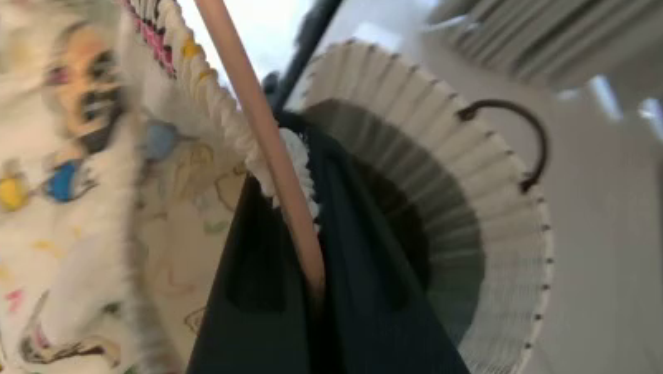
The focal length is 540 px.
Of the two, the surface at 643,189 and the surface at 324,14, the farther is the surface at 643,189.
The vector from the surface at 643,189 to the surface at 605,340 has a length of 1.4 ft.
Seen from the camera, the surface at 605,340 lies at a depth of 4.4 ft.
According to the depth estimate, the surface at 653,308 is 4.6 ft from the camera.
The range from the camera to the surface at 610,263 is 4.6 ft.
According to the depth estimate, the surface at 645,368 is 4.5 ft from the camera.
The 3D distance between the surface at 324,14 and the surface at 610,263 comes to 3.5 ft.
